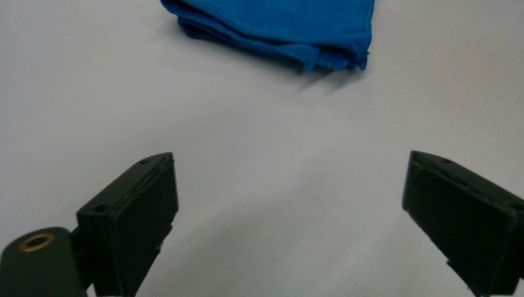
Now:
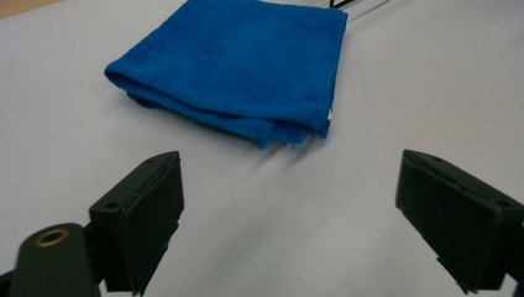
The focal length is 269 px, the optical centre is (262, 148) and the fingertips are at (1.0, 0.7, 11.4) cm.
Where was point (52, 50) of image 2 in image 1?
out of view
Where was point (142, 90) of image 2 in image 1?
[194, 16]
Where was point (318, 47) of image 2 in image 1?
[353, 1]
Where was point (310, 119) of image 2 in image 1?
[355, 45]
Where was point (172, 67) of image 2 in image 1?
[220, 1]
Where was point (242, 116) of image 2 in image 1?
[290, 42]
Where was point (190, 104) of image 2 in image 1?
[240, 31]
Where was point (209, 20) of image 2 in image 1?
out of view
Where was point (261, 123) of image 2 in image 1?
[307, 48]
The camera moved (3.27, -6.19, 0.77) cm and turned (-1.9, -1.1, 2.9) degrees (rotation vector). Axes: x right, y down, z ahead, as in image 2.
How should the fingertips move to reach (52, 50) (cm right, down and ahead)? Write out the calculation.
Same point in image 1: out of view, so can't triangulate
Estimated depth ≈ 24.2 cm
Right of the camera ≈ -19.1 cm
Down from the camera ≈ -9.0 cm
From the fingertips = (right, down, depth) − fingertips = (-19.1, -9.0, 24.2) − (1.0, 0.7, 11.4) = (-20.1, -9.7, 12.8) cm
Is that point where the fingertips would close? no
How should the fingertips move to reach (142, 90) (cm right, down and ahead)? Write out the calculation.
Same point in image 1: (194, 16)
Lens distortion: small
Corrected for the turn = (194, 16) rotated by (1.9, 1.1, -2.9) degrees = (191, 9)
Shift in y = 9 − 90 = -81 px
Pixels from centre = 9 − 148 = -139 px
Depth = (focal length × move down − pixels from centre × move ahead) ÷ shift = (269 × (-6.19) − (-139) × 0.77) ÷ (-81) = (-1665.11 − (-107.03)) ÷ (-81) = -1558.08 ÷ (-81) = 19.2 cm
Right of the camera = (x − centre x) × depth ÷ focal length = (142 − 262) × 19.2 ÷ 269 = -8.6 cm
Down from the camera = (y − centre y) × depth ÷ focal length = (90 − 148) × 19.2 ÷ 269 = -4.1 cm
From the fingertips = (right, down, depth) − fingertips = (-8.6, -4.1, 19.2) − (1.0, 0.7, 11.4) = (-9.6, -4.8, 7.8) cm
Is that point where the fingertips would close? no
